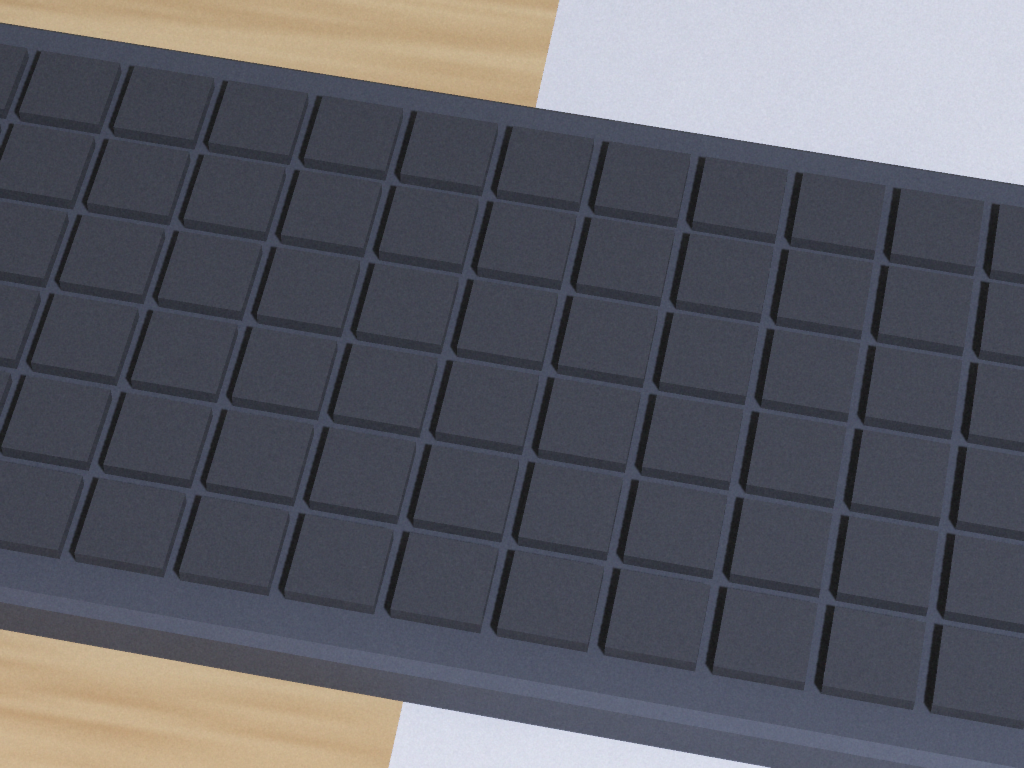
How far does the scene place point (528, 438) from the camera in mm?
559

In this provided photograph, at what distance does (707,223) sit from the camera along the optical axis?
58.4 cm

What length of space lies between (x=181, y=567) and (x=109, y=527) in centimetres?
1.6

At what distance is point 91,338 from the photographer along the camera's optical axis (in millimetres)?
567

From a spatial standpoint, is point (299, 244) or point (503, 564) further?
point (299, 244)

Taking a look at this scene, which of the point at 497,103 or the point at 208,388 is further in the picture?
the point at 497,103

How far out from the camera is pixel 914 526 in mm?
549

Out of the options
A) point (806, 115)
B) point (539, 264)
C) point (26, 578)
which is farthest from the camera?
point (806, 115)

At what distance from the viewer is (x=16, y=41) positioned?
0.61 metres

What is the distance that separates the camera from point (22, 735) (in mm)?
539

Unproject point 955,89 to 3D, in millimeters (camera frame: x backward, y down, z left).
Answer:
(-626, -60, -91)

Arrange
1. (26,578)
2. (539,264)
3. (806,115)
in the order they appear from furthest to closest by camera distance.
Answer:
(806,115)
(539,264)
(26,578)

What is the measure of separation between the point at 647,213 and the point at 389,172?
0.167 ft

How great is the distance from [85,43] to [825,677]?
201 millimetres

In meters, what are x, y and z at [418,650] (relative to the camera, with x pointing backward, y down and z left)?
(-0.534, 0.046, 0.016)

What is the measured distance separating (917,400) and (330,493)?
0.357 ft

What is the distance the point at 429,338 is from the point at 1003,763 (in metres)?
0.13

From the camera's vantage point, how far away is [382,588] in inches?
21.29

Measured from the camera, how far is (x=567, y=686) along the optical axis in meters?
0.53

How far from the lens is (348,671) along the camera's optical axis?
0.54 meters

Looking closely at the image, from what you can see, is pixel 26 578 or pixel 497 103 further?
pixel 497 103

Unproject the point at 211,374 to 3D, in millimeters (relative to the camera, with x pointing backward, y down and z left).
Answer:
(-563, -2, 55)

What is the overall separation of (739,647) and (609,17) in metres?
0.16
